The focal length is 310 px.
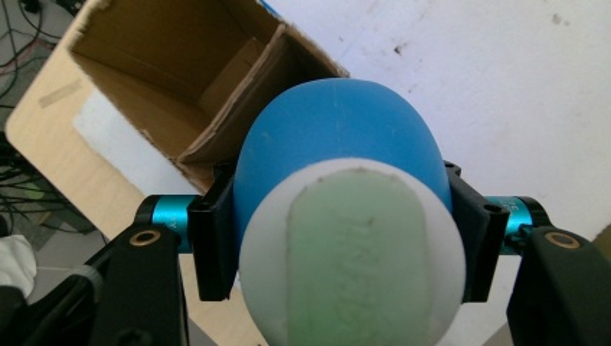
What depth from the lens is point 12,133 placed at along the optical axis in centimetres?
38.7

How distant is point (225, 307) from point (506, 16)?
0.411 metres

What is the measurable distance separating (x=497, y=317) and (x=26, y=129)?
0.571 metres

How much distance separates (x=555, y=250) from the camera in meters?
0.067

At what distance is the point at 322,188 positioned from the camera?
6.1cm

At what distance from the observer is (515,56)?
0.298 m

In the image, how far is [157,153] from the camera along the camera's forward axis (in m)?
0.352

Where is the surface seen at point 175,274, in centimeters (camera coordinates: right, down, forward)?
(-2.6, 2.0, 6.2)

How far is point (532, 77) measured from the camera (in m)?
0.296

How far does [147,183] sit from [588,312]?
37.7 cm

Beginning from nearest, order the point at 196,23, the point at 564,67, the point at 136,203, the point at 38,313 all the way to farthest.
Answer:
the point at 38,313 < the point at 196,23 < the point at 564,67 < the point at 136,203

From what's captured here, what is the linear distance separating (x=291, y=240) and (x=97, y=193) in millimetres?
391

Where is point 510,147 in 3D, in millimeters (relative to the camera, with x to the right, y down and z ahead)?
(197, -24, 299)

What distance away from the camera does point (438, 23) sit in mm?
308

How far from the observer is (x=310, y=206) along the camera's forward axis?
6.0 cm

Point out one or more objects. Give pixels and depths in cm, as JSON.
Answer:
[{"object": "blue bottle", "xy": [337, 143], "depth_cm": 7.6}]

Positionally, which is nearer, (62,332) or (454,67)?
(62,332)

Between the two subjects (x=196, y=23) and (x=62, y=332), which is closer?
(x=62, y=332)
